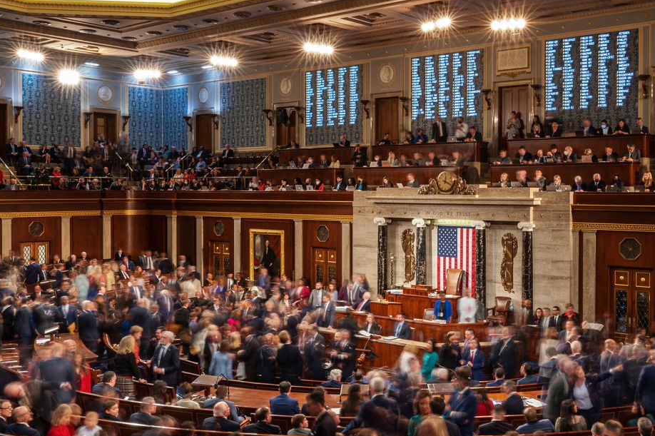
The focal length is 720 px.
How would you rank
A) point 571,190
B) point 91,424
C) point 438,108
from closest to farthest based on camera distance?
point 91,424 < point 571,190 < point 438,108

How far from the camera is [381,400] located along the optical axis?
6.49 metres

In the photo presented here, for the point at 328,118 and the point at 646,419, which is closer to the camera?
the point at 646,419

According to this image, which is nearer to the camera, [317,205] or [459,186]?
[459,186]

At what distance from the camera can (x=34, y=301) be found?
14082 mm

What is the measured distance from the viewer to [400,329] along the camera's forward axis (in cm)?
1354

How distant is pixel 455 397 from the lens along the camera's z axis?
702 centimetres

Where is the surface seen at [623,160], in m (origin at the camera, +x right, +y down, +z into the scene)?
(6.50, -1.25, 15.15)

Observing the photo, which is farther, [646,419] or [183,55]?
[183,55]

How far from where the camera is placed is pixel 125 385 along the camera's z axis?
9.71 meters

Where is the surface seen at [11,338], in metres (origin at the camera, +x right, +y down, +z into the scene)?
(-5.71, 2.18, 13.88)

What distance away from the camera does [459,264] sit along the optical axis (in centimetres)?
1659

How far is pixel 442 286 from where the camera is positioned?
1696cm

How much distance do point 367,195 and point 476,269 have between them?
3.64 meters

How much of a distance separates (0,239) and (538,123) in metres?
15.5

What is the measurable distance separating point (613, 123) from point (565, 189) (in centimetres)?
402

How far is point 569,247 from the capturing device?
49.0 feet

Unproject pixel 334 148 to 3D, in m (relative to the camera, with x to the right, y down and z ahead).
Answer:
(0.26, -2.21, 22.69)

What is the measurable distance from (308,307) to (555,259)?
5.39 m

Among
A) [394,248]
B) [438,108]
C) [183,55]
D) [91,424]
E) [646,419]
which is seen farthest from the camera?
[183,55]

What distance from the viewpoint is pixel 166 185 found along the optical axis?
25.2 meters

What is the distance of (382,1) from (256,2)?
3443mm

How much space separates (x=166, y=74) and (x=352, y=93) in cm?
936
